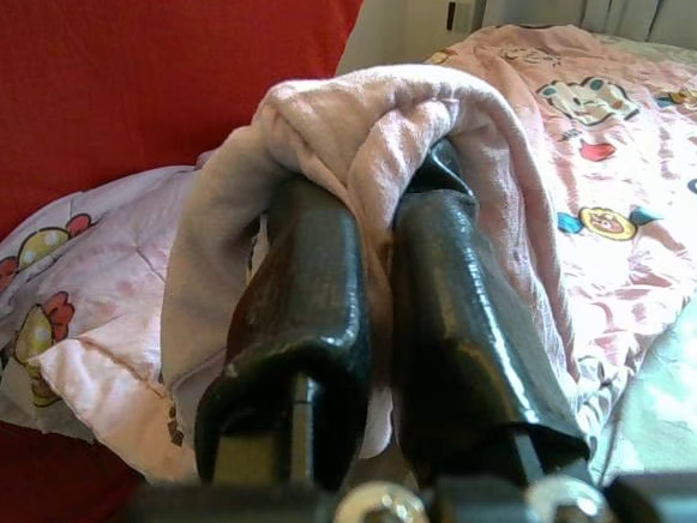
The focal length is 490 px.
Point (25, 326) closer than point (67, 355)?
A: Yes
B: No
B
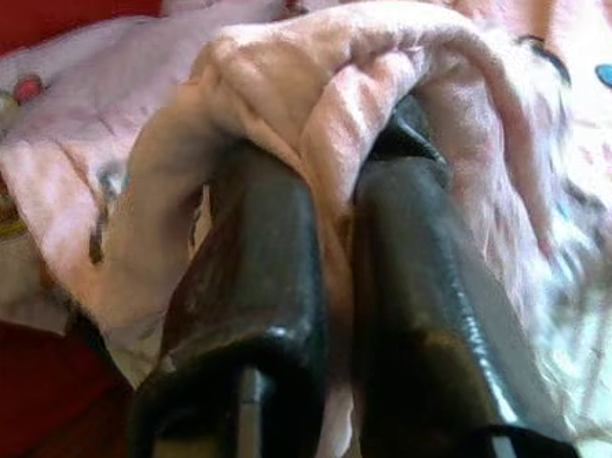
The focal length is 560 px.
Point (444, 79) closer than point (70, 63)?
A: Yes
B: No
A
